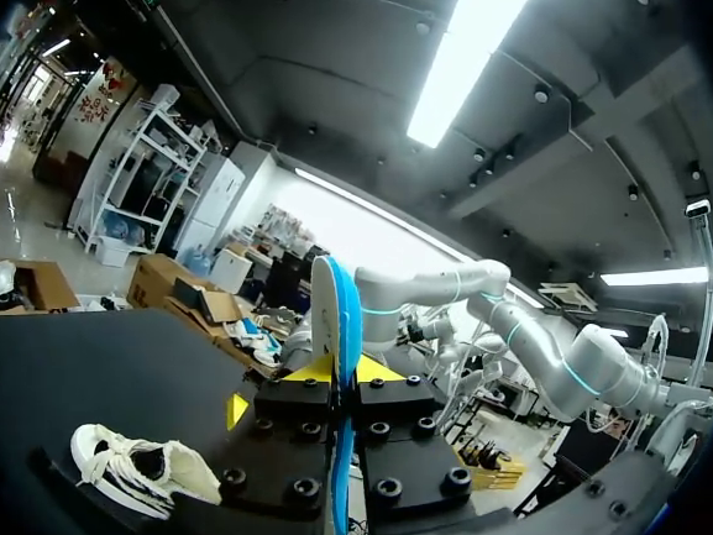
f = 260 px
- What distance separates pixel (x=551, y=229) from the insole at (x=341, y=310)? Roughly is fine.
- 4.8 meters
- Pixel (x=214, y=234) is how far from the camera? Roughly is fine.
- Somewhere near 4.2 meters.
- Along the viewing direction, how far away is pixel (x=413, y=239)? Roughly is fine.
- Roughly 5.1 meters.
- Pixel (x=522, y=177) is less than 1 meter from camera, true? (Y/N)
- N.
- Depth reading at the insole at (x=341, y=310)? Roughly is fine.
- 0.1 meters, roughly.
